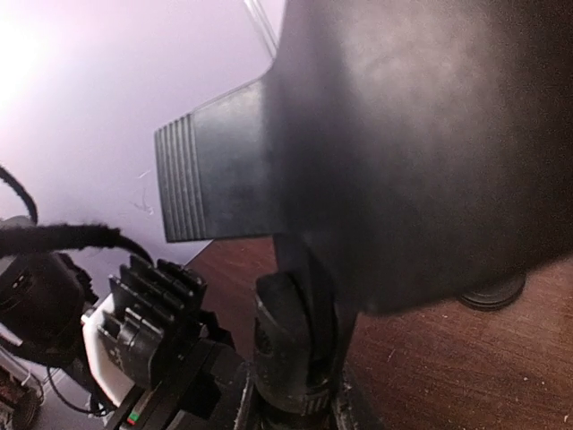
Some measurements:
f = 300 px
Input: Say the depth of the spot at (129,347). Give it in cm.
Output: 6.8
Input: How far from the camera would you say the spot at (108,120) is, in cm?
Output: 54.0
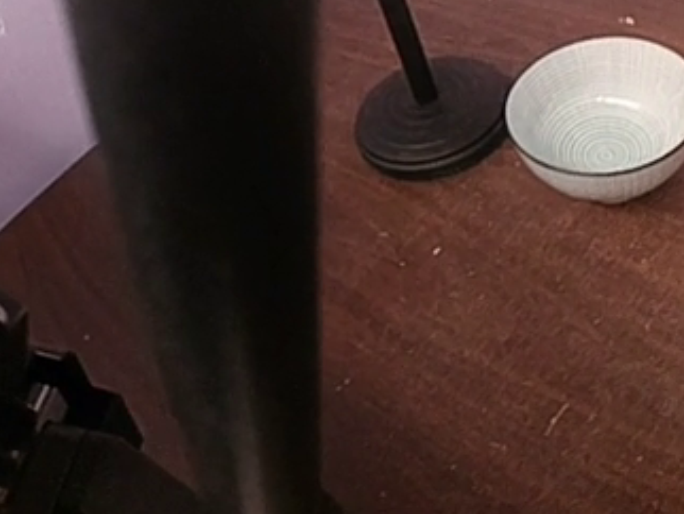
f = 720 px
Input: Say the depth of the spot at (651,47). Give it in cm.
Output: 37.6
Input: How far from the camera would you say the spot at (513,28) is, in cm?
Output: 52.7
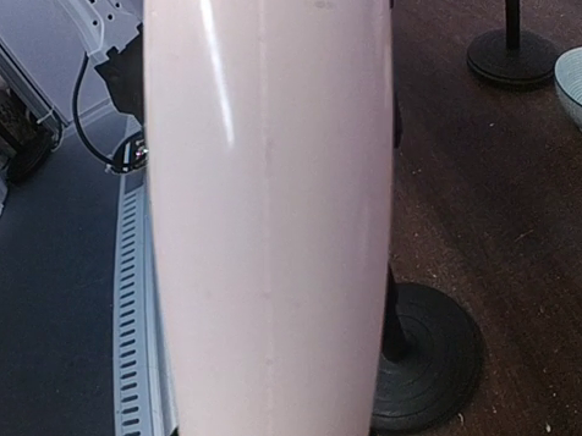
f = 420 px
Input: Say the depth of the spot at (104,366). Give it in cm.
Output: 34.4
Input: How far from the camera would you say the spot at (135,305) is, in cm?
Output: 37.8
